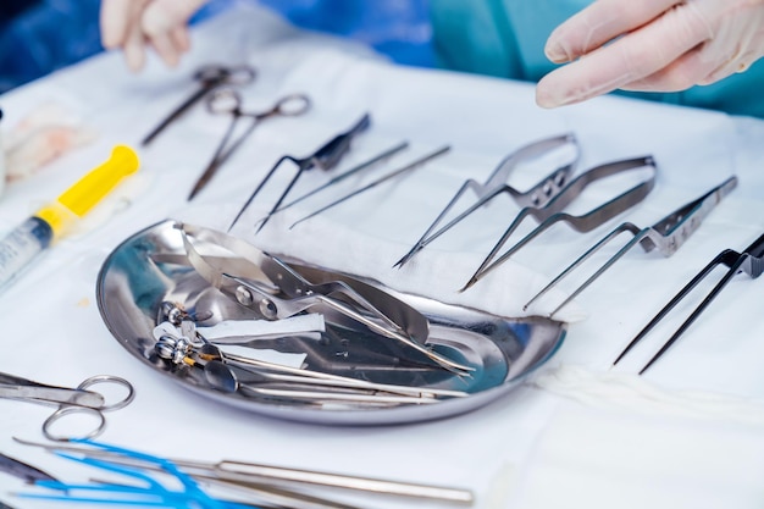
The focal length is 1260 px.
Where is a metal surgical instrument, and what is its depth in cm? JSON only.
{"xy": [299, 293], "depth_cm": 65.8}
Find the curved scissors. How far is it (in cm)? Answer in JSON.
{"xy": [237, 114], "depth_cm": 90.5}
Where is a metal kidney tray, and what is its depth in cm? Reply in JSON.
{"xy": [327, 348], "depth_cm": 63.0}
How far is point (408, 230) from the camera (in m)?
0.743
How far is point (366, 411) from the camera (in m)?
0.567
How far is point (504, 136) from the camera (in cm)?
87.1
